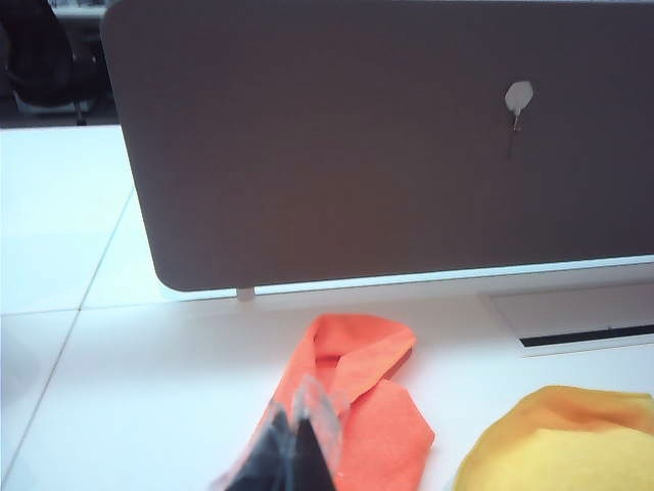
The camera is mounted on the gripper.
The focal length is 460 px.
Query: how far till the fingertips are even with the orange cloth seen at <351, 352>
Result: 31.0cm
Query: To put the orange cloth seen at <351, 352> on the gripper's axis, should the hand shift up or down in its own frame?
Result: down
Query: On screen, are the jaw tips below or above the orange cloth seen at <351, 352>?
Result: below
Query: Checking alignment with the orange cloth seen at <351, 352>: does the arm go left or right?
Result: right
